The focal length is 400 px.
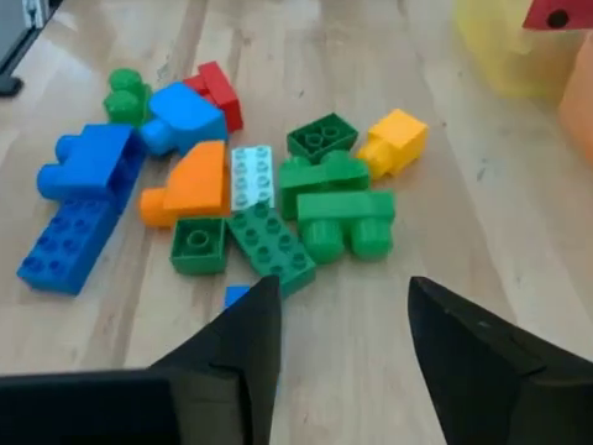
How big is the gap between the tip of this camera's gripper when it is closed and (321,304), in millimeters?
146

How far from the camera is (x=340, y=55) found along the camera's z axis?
420mm

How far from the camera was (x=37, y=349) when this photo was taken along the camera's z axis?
239 mm

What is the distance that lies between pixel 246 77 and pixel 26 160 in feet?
0.68

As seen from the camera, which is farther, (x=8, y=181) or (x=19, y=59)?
(x=19, y=59)

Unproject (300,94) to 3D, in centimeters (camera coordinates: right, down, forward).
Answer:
(0.5, -12.1, 38.0)

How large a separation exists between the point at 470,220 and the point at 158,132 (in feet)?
0.80

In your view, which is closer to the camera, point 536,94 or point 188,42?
point 536,94

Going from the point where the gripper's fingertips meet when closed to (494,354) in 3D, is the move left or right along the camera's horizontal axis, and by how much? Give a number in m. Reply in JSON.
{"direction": "right", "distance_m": 0.018}

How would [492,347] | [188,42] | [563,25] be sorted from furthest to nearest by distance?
[188,42]
[563,25]
[492,347]

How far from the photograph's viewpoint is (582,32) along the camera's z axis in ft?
1.02

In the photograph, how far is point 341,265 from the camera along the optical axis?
0.878ft

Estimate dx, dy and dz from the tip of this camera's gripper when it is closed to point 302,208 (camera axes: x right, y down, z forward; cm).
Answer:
(-1.1, -2.8, 15.2)

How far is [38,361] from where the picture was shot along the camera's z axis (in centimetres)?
23.4

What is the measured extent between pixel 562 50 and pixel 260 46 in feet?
0.94

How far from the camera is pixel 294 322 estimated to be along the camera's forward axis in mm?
245

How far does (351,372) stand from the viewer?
0.23m

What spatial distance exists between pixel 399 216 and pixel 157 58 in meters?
0.31

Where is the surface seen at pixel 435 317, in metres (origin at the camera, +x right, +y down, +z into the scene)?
(0.030, 0.020, 0.085)

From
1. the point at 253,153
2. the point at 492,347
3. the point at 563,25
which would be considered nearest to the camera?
the point at 492,347

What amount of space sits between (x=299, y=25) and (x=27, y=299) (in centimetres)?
38.3

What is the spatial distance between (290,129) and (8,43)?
1.179 ft

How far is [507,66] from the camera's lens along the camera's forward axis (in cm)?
35.0

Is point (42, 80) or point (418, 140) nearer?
point (418, 140)

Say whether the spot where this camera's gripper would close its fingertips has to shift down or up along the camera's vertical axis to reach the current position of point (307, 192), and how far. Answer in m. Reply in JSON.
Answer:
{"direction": "up", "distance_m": 0.040}

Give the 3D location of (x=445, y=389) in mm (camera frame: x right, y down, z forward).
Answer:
(31, 35, 82)

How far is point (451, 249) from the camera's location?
0.895ft
